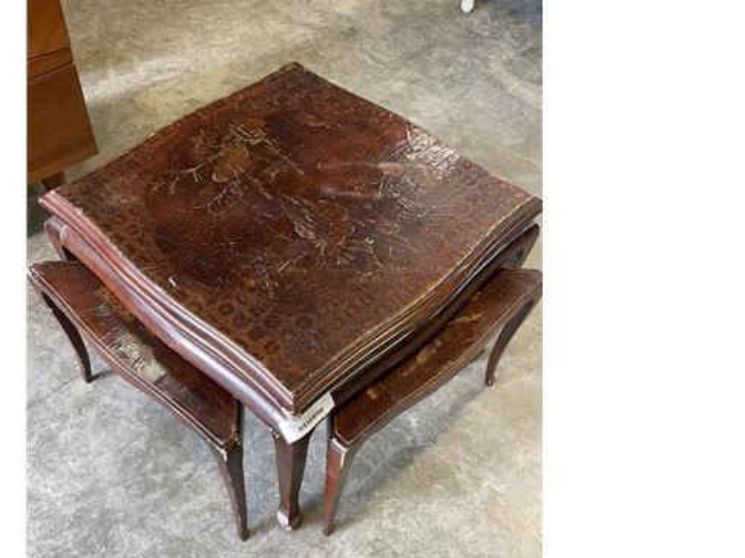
From the viewpoint of this shot, is the auction tag @ (305, 419) under 1 metre away? Write 1 for yes and 0 for no. 0
Distance of the wooden stool @ (147, 367) from the lens? Tell me briefly. About 1.47 metres from the camera.
How much extra distance from the camera does the point at (195, 523) have compared with the dark wood table @ (295, 244)? Tell me briefly. About 0.26 metres.
Tell me which of the point at (241, 281) and the point at (460, 520) sits nearer to the lens. Tell me briefly. It looks like the point at (241, 281) is nearer.
Give me the depth of the point at (304, 292). Tell me briefly. Somewhere near 1.38 metres.
